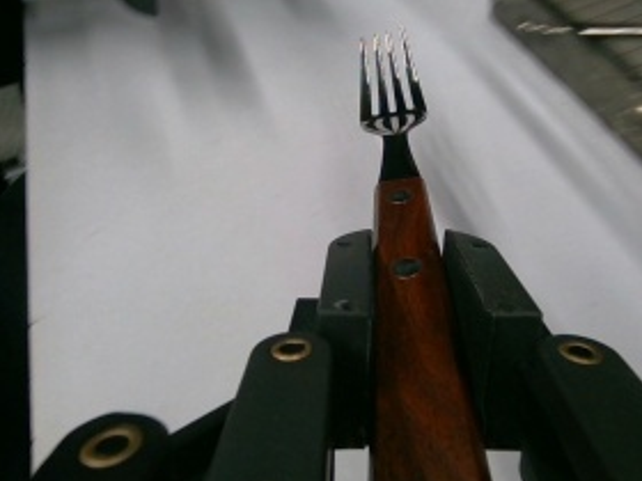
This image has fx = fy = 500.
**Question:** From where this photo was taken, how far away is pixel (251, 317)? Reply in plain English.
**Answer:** Roughly 20 centimetres.

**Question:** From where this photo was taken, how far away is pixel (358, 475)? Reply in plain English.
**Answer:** Roughly 16 centimetres.

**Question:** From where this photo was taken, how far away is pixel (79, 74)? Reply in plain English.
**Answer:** Roughly 32 centimetres.

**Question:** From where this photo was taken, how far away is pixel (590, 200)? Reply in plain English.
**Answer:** Roughly 19 centimetres.

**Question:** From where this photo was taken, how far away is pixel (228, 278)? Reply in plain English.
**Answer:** Roughly 21 centimetres.

